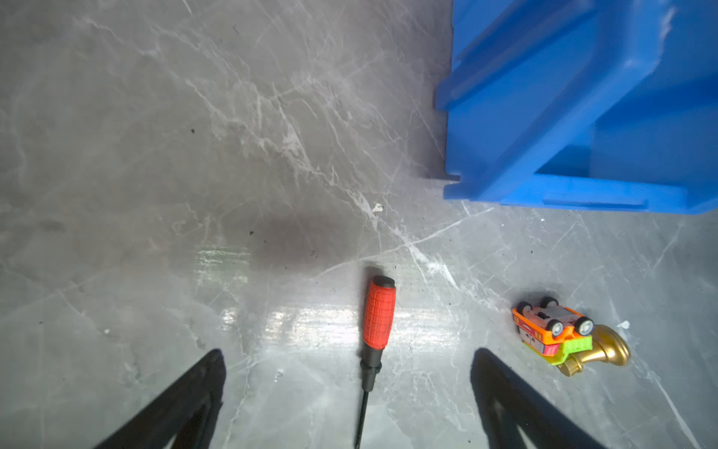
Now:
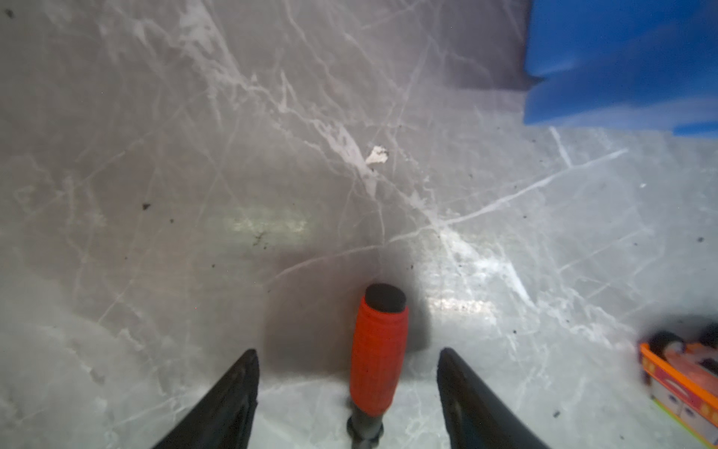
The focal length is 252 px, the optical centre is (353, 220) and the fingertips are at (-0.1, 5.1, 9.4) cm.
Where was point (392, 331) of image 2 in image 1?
[389, 299]
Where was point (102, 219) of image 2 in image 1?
[223, 240]
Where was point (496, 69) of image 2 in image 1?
[432, 169]
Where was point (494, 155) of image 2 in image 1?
[434, 209]
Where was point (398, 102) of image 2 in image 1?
[388, 183]
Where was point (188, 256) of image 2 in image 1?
[271, 262]
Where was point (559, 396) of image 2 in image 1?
[476, 342]
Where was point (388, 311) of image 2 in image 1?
[387, 287]
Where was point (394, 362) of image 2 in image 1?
[389, 315]
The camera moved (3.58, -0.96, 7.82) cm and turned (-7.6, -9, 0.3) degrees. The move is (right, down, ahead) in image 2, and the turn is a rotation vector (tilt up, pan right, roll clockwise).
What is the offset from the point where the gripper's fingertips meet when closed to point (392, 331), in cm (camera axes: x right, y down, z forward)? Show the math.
Same point in image 1: (389, 299)
Lens distortion: small
With the camera's turn undone = (389, 299) rotated by (7.6, 9, -0.3) degrees = (429, 265)
Parallax in y = 265 - 331 = -66 px
Pixels from centre = 265 - 220 = 45 px
Depth = (focal length × move down - pixels from centre × move ahead) / parallax = (252 × (-0.96) - 45 × 7.82) / (-66) = (-241.92 - 351.9) / (-66) = -593.82 / (-66) = 9.0 cm
Right of the camera ≈ 1.4 cm
Down from the camera ≈ 3.7 cm
Offset = (right, down, depth) - fingertips = (1.4, 3.7, 9.0) - (-0.1, 5.1, 9.4) = (1.5, -1.4, -0.4) cm
Would closing now pinch that exact spot? maybe
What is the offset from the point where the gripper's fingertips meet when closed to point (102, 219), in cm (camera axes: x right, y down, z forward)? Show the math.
Same point in image 1: (223, 240)
Lens distortion: small
With the camera's turn undone = (223, 240) rotated by (7.6, 9, -0.3) degrees = (270, 207)
Parallax in x = 270 - 102 = 168 px
Pixels from centre = 270 - 353 = -83 px
Depth = (focal length × move right - pixels from centre × move ahead) / parallax = (252 × 3.58 - (-83) × 7.82) / 168 = (902.16 - (-649.06)) / 168 = 1551.22 / 168 = 9.2 cm
Right of the camera = (x - centre x) × depth / focal length = (102 - 353) × 9.2 / 252 = -9.2 cm
Down from the camera = (y - centre y) × depth / focal length = (219 - 220) × 9.2 / 252 = 0.0 cm
Offset = (right, down, depth) - fingertips = (-9.2, 0.0, 9.2) - (-0.1, 5.1, 9.4) = (-9.1, -5.1, -0.2) cm
Would closing now pinch that exact spot? no
